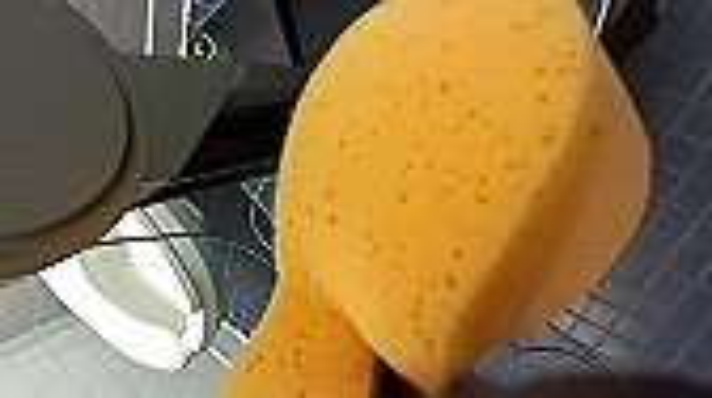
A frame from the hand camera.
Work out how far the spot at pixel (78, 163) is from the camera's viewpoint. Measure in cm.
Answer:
14.8 centimeters.
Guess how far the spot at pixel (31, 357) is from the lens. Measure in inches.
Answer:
41.5 inches.
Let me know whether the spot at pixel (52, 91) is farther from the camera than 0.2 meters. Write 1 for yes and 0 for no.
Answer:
0
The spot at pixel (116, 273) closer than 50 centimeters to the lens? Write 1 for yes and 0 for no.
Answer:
0
